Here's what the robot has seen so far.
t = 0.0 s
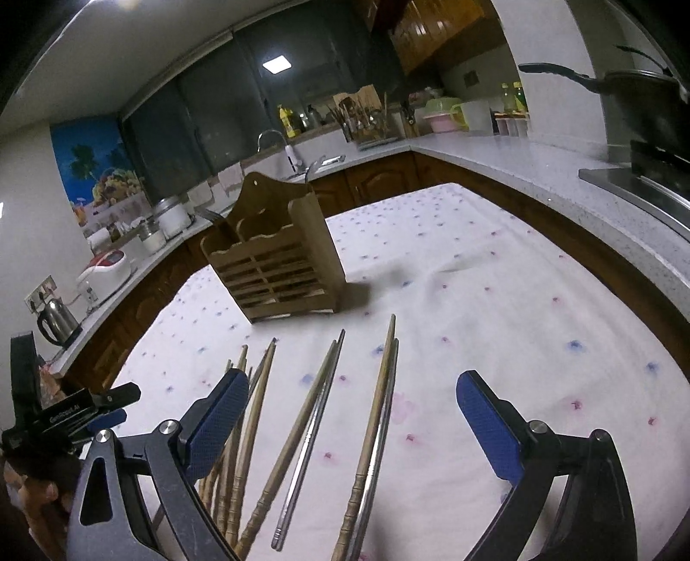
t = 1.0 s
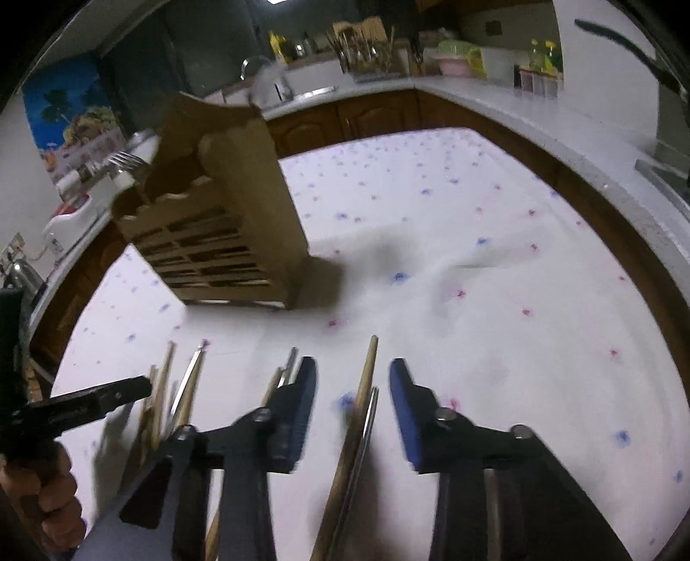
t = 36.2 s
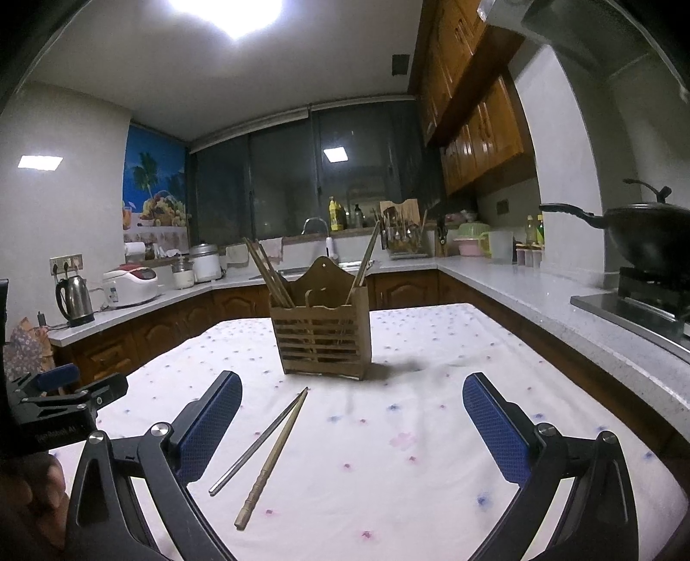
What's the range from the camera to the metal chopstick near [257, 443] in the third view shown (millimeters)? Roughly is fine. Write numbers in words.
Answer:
two hundred thirty-seven millimetres
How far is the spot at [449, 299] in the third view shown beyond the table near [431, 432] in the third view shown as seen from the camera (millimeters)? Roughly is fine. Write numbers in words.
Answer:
nine hundred seventeen millimetres
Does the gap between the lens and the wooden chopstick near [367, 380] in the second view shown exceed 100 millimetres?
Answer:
yes
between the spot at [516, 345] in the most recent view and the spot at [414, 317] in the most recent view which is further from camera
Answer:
the spot at [414, 317] in the most recent view
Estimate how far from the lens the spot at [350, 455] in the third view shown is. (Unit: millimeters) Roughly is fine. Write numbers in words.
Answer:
two hundred nineteen millimetres
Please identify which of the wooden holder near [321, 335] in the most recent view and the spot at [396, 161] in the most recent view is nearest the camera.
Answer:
the wooden holder near [321, 335] in the most recent view
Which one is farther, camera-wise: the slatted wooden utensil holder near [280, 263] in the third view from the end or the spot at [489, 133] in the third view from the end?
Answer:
the spot at [489, 133] in the third view from the end
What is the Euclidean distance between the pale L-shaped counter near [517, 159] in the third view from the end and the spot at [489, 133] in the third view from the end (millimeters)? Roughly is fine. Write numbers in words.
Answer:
five hundred sixty-four millimetres
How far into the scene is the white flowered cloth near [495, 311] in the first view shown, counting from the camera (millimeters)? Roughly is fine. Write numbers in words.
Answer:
two hundred fourteen millimetres
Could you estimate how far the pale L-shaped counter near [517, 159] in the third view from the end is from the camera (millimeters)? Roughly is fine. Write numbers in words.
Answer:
four hundred thirty millimetres
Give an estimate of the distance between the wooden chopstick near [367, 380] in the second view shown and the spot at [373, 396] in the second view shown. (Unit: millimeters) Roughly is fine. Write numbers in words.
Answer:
ten millimetres
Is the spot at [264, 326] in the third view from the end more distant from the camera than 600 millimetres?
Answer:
no
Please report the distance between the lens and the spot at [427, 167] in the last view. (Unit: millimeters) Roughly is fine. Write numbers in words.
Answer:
two thousand fifteen millimetres
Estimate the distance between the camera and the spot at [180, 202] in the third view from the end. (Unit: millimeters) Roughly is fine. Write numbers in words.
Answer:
one thousand five hundred forty-seven millimetres
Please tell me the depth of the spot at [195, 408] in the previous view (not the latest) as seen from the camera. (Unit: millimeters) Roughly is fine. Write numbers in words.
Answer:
one hundred fifty-three millimetres
